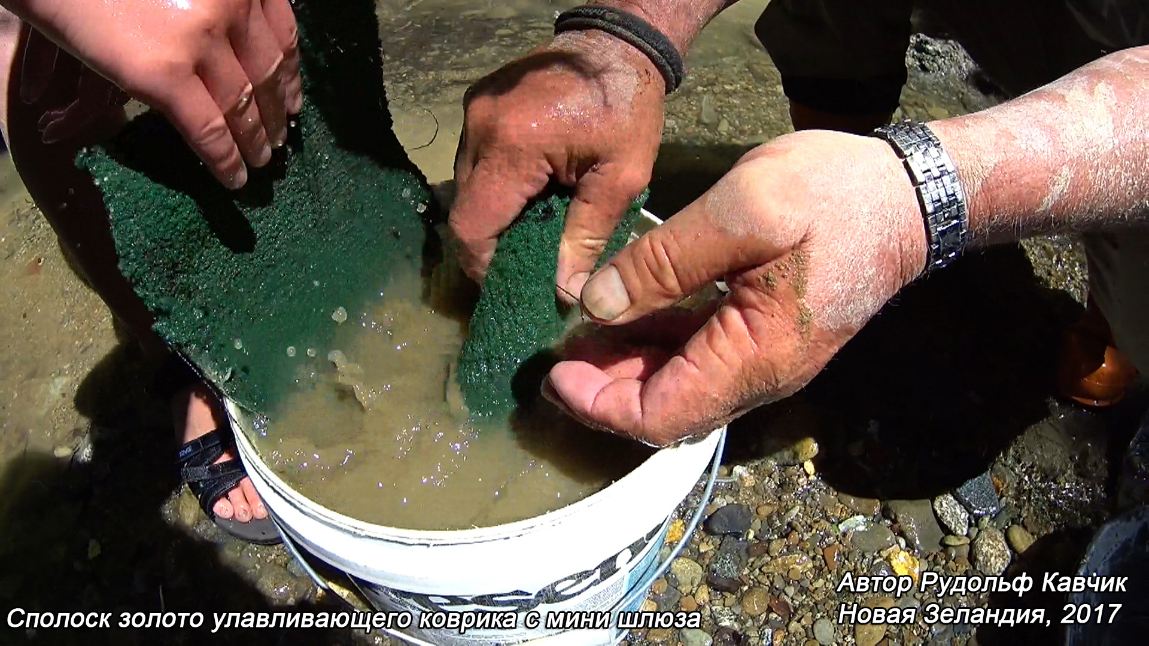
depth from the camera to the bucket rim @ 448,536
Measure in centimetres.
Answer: 57.6 cm.
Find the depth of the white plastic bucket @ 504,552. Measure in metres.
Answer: 0.585 m.
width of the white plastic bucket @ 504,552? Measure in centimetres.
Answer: 25.6 cm.
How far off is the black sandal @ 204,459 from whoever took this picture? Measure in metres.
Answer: 0.842 m.
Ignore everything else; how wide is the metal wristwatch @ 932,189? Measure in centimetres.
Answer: 2.3 cm.
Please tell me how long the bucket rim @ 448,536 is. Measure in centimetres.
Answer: 24.8 cm.
